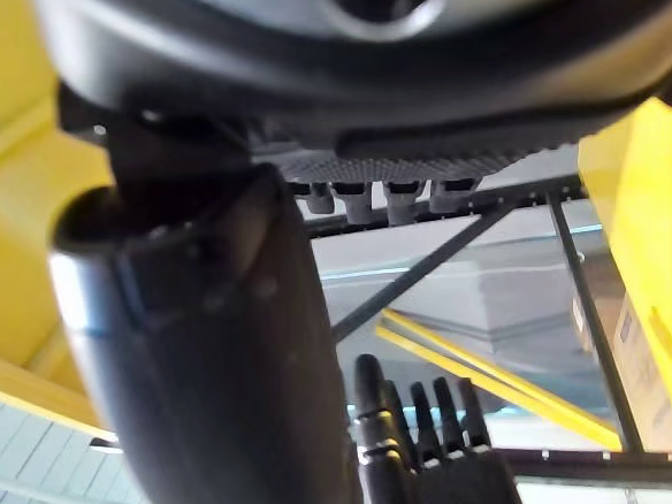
> How far does the camera sit from pixel (336,176) (cm)?
8.7
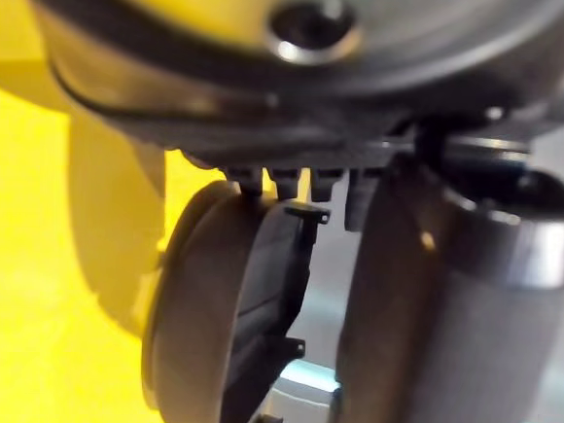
> How far does the camera sit from pixel (122,413) (cm)?
11.8
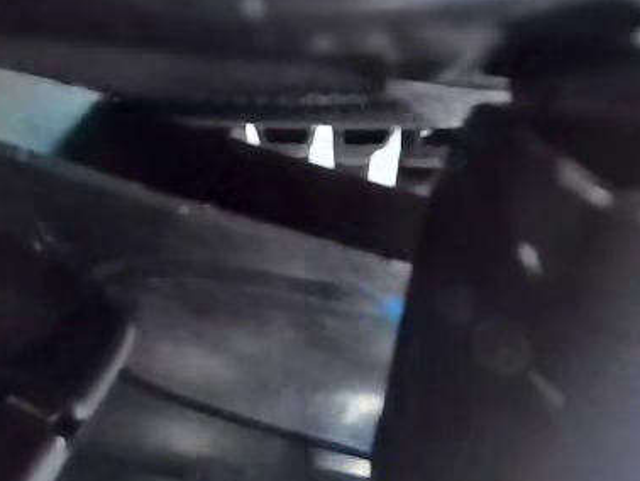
> How far does the camera sit from pixel (405,100) (cm)?
6.3
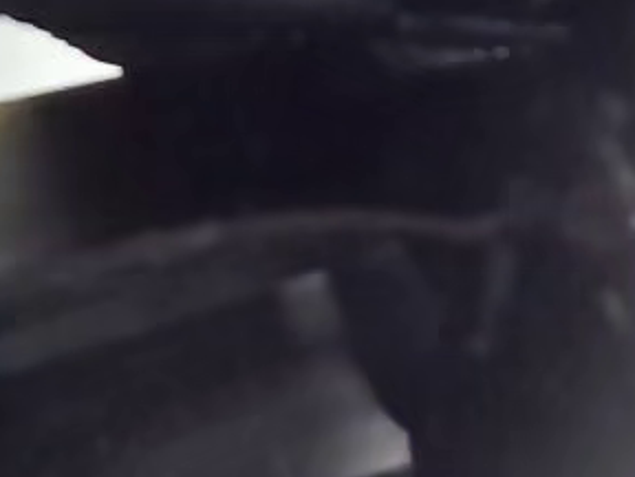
> How far does the camera sit from pixel (126,394) (cm)?
6.5
